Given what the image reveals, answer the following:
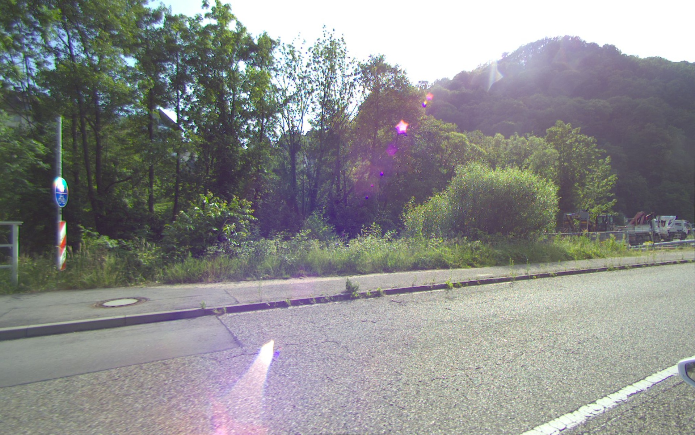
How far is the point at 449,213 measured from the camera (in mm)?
14389

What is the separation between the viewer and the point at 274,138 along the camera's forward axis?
889 inches

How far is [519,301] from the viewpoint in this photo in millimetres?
6512

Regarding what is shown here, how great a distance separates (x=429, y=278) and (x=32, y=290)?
7813mm

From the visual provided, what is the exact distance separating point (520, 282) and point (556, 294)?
3.91 ft

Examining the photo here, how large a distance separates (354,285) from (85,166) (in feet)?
56.3

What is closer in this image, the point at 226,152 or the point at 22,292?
the point at 22,292

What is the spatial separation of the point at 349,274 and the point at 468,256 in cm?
443

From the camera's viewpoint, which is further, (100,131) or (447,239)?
(100,131)

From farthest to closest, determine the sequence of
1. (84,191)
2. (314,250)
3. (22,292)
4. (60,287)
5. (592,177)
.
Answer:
(592,177) → (84,191) → (314,250) → (60,287) → (22,292)

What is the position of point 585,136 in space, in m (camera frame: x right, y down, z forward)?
(30.14, -10.25, 45.72)

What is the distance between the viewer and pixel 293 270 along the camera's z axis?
8459 millimetres

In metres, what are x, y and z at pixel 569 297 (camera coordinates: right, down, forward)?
(4.32, 1.46, 7.02)

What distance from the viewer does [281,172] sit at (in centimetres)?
2442

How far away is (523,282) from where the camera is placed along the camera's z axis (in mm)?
8466

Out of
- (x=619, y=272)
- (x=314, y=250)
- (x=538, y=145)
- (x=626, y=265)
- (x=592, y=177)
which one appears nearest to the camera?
(x=314, y=250)

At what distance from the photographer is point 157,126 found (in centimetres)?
2017

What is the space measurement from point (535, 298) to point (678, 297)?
3.18 m

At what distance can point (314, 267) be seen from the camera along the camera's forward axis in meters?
8.75

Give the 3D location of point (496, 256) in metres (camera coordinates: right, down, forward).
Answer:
(4.71, 1.12, 11.48)

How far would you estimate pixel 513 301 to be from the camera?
6584 mm

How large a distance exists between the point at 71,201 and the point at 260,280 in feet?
37.2

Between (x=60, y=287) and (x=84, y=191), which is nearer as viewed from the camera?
(x=60, y=287)
